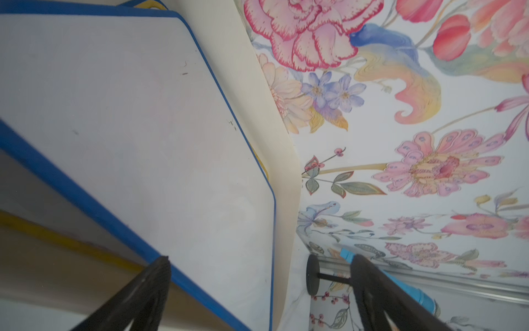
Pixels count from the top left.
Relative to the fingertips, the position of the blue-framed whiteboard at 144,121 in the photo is higher.
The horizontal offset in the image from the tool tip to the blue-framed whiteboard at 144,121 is 10.4 cm to the left.
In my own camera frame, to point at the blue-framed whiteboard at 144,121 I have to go up.
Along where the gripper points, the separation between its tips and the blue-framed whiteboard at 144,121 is 9.8 cm.
